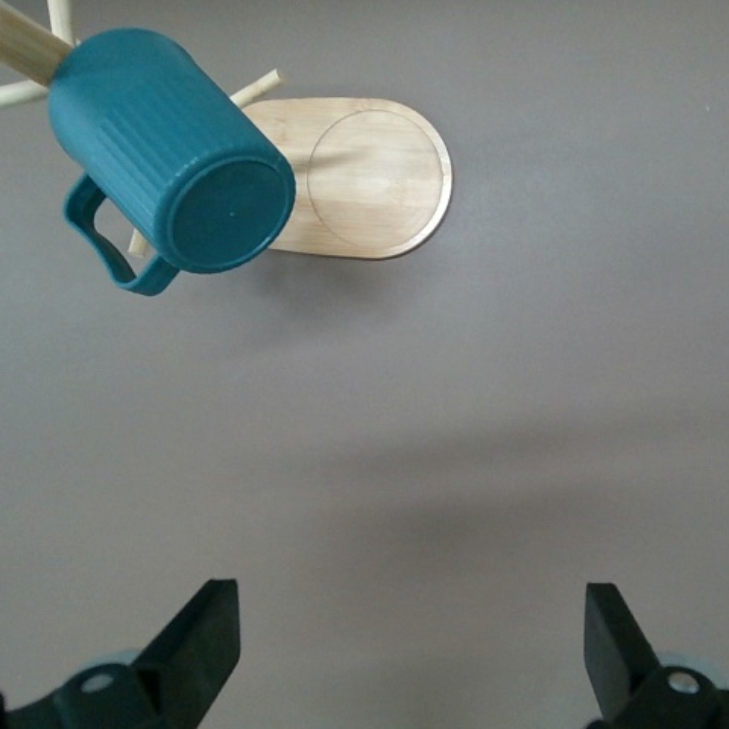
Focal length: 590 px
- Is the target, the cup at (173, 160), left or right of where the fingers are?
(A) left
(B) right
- A
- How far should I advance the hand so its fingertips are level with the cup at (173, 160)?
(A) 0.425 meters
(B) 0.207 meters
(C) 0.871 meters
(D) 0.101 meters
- D
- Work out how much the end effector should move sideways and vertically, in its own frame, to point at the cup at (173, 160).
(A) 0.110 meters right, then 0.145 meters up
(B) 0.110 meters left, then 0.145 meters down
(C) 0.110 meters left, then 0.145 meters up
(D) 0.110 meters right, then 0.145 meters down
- C
